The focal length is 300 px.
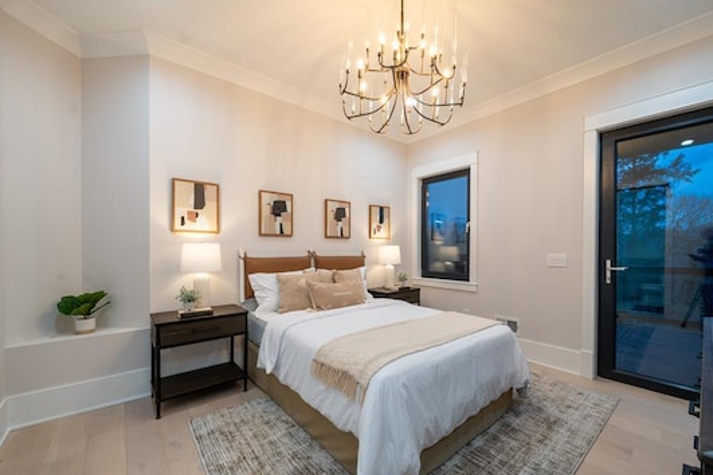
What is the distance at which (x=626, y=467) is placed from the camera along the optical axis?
5.44 feet

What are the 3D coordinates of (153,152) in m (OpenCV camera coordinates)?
(-1.73, -0.72, 2.73)

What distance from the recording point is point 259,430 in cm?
210

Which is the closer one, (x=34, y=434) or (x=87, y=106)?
(x=34, y=434)

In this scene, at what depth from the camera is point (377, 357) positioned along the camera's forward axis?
1.64 m

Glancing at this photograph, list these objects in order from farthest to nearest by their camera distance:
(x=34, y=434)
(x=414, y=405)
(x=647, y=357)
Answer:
1. (x=647, y=357)
2. (x=34, y=434)
3. (x=414, y=405)

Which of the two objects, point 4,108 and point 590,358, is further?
point 590,358

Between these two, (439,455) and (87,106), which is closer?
(439,455)

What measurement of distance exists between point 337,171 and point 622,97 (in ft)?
9.63

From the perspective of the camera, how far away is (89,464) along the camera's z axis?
1.78 metres

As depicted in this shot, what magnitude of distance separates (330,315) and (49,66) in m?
2.98

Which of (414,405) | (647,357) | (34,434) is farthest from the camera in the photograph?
(647,357)

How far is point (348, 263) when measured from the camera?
389 centimetres

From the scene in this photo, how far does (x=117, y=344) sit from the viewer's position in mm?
2539

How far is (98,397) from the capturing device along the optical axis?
7.98 feet

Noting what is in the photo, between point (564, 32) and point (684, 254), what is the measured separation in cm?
209

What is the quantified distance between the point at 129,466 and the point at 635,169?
4448mm

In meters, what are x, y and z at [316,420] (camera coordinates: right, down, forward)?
(-0.25, 1.18, 1.91)

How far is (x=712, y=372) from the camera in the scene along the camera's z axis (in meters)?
1.03

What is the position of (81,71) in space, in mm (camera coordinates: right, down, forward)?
(-2306, -1383, 2732)

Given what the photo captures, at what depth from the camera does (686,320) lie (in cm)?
246

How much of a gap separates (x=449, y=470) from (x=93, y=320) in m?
2.87

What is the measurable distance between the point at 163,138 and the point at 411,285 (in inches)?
139
